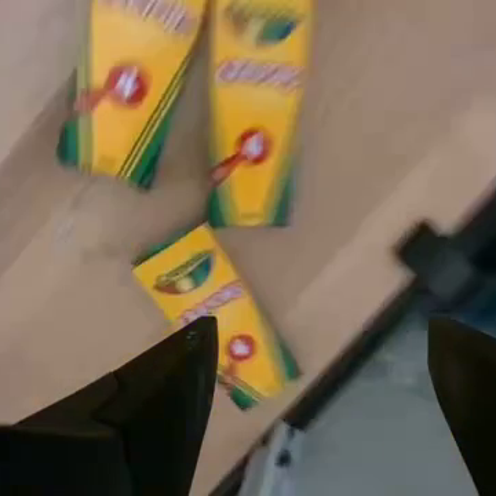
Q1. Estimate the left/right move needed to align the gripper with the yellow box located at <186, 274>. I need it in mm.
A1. Left by 48 mm

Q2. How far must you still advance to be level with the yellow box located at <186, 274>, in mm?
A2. Approximately 75 mm

